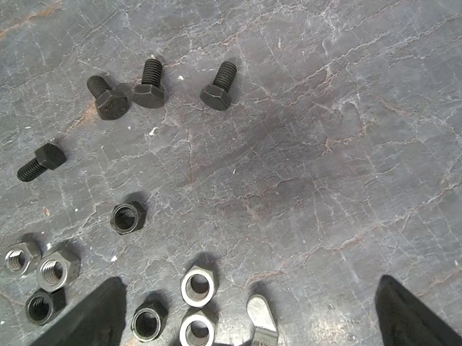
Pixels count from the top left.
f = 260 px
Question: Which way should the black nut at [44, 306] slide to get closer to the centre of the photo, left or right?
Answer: right

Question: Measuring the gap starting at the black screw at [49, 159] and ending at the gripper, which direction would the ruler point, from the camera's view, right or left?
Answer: right

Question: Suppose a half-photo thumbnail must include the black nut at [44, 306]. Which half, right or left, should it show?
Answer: left

